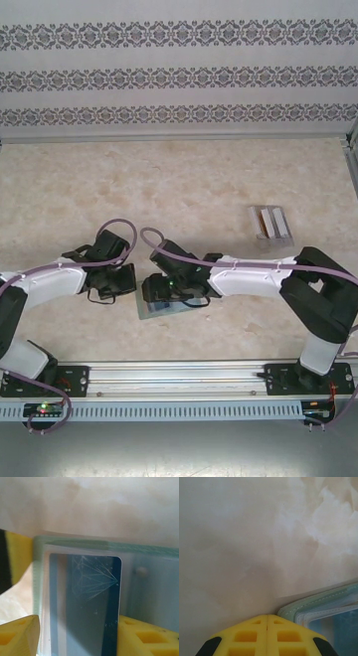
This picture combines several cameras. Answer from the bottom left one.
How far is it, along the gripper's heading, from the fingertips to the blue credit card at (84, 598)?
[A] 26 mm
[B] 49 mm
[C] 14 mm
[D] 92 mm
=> C
